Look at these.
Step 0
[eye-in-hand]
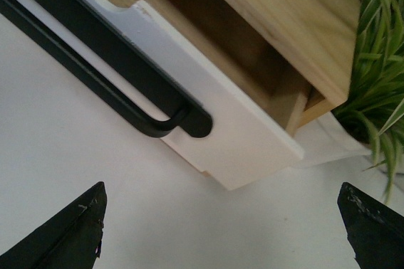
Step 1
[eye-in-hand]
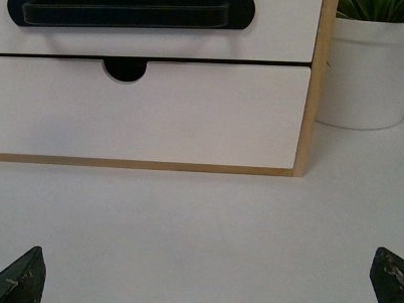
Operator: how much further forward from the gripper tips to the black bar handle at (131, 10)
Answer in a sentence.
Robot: Measured along the approach axis, the fingertips are short of the black bar handle at (131, 10) by 248 mm.
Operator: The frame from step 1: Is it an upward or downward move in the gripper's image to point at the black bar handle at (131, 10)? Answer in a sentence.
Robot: To point straight at the black bar handle at (131, 10), the robot's hand shifts in its camera picture up.
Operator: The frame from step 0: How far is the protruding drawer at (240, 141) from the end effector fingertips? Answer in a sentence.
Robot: The straight-line distance between the gripper tips and the protruding drawer at (240, 141) is 96 mm.
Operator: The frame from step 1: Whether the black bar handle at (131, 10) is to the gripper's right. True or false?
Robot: false
